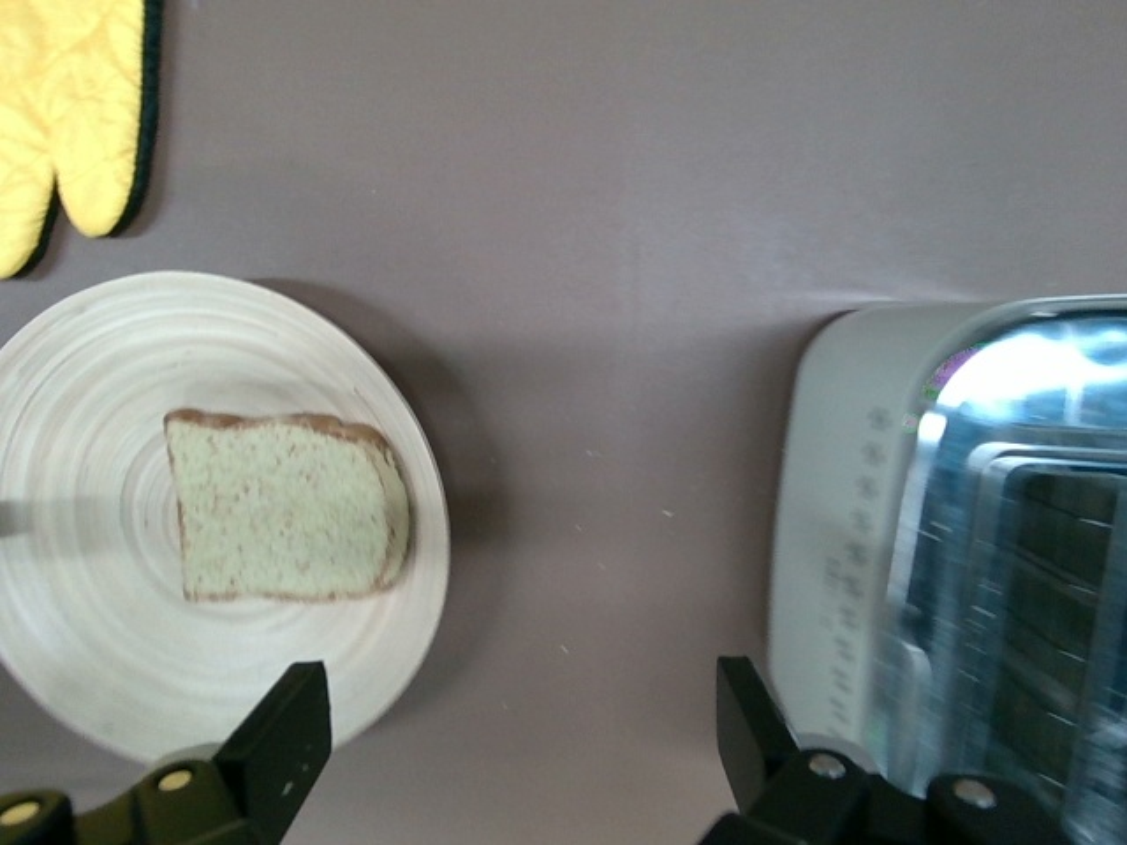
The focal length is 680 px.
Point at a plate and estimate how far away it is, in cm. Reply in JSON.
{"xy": [88, 617], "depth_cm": 44.0}
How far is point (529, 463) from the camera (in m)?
0.416
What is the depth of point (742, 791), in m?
0.126
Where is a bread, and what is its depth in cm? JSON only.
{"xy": [284, 507], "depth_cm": 39.5}
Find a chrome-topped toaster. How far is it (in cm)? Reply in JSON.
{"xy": [846, 530], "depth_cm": 27.8}
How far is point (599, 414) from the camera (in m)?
0.408
